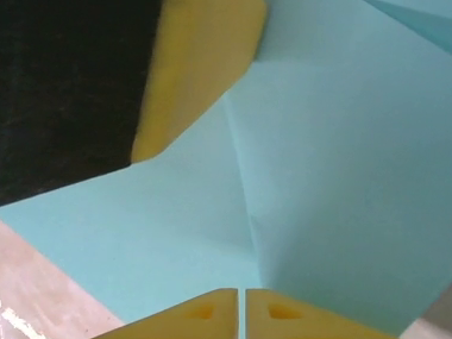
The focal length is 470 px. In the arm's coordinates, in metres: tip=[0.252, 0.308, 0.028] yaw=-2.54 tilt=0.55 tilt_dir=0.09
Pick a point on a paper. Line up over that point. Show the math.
Paper: pixel (395, 152)
Where the gripper would land: (284, 266)
Offset right in the picture ≈ 0.024 m
Offset up in the picture ≈ 0.031 m
Picture right, in the arm's axes = (cos(yaw), sin(yaw)) = (cos(-2.54), sin(-2.54)) = (-0.824, -0.566)
Picture up, in the arm's axes = (-sin(yaw), cos(yaw)) = (0.566, -0.824)
Move = offset right × picture right + offset up × picture up = 0.024 × (-0.824, -0.566) + 0.031 × (0.566, -0.824) = (-0.002, -0.039) m
Goal = tip + move = (0.252, 0.308) + (-0.002, -0.039) = (0.250, 0.269) m
Distance to move = √((-0.002)² + (-0.039)²) = 0.039 m
Lined up before moving (within 0.02 m)? 0.039 ≥ 0.02, so no
